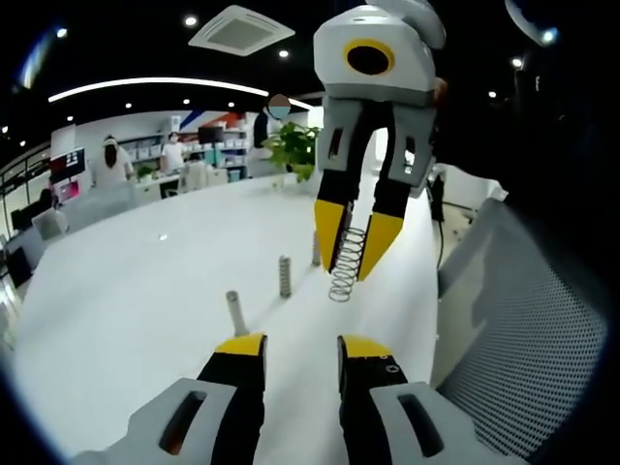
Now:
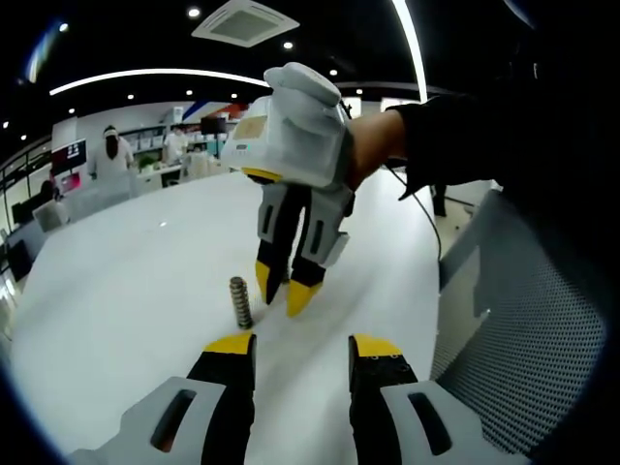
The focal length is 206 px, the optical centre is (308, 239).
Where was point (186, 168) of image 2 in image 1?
[184, 177]
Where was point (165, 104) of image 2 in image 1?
[162, 113]
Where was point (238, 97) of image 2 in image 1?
[235, 106]
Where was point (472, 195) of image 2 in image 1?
[470, 199]
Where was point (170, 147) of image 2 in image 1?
[167, 157]
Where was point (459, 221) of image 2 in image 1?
[457, 225]
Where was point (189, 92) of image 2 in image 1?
[186, 101]
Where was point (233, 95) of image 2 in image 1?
[230, 104]
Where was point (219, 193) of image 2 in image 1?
[218, 204]
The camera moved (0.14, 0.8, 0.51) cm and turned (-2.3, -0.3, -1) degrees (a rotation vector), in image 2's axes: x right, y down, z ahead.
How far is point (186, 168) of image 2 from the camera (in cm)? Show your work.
Match in image 1: (184, 177)
Lens distortion: too large to triangulate
Estimated depth ~ 230.9 cm
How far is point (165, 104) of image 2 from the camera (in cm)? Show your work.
Match in image 1: (162, 113)
Lens distortion: too large to triangulate
Estimated depth ~ 302.0 cm
